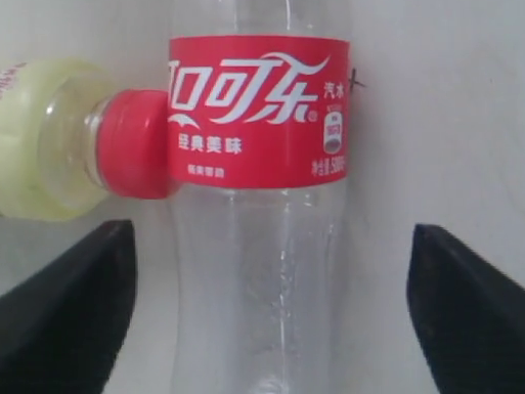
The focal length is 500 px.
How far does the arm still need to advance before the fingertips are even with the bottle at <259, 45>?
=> 3.7 cm or so.
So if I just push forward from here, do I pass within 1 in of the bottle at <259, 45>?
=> No.
